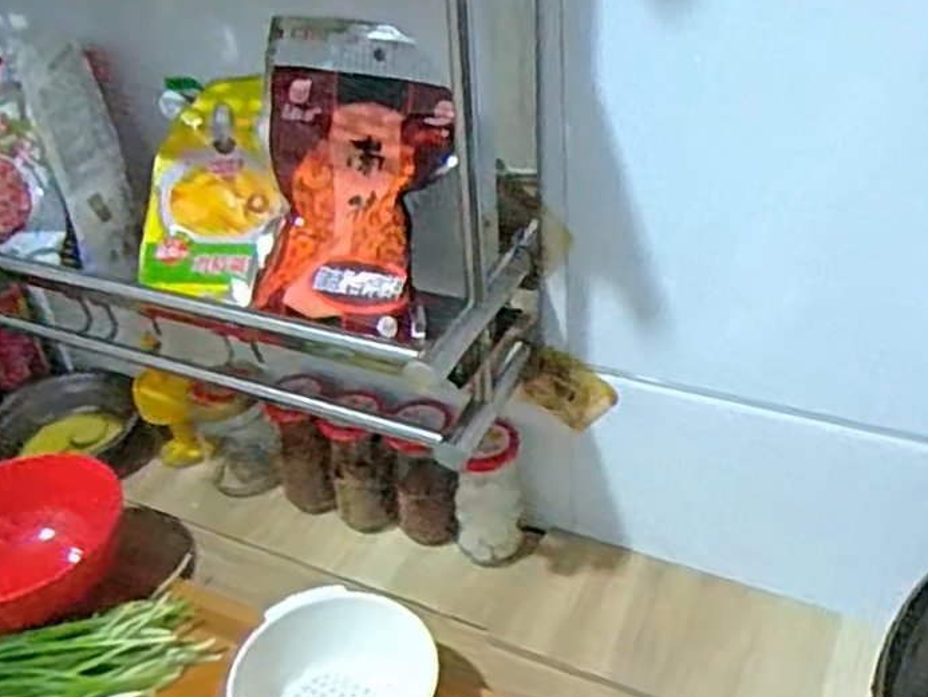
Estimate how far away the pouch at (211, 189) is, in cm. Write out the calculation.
Edges: (241, 76), (205, 299)
True size ≈ 17.3 cm
Size in the image = √((241 − 205)² + (299 − 76)²) = 226 px
Focal length ≈ 980 px
Depth = focal length × true size ÷ size in the image = 980 × 17.3 ÷ 226 = 75.0 cm
